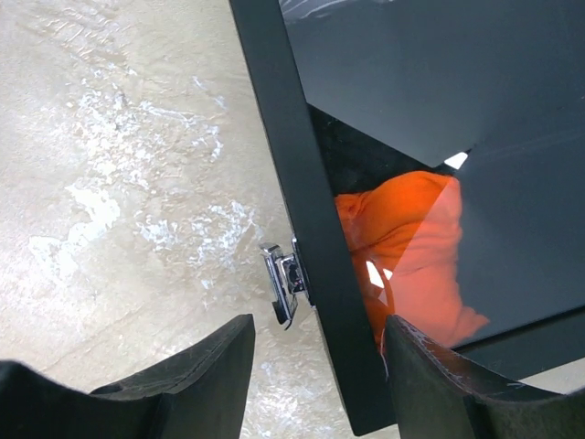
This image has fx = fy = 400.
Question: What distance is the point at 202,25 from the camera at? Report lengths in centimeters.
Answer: Approximately 24.7cm

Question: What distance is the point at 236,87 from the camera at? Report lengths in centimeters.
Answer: Approximately 24.6cm

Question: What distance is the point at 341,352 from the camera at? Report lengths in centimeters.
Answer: Approximately 16.0cm

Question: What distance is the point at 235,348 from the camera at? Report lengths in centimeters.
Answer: Approximately 10.7cm

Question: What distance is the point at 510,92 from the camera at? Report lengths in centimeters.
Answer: Approximately 23.2cm

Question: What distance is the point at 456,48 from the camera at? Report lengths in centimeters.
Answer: Approximately 23.3cm

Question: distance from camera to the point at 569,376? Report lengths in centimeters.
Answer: Approximately 24.8cm

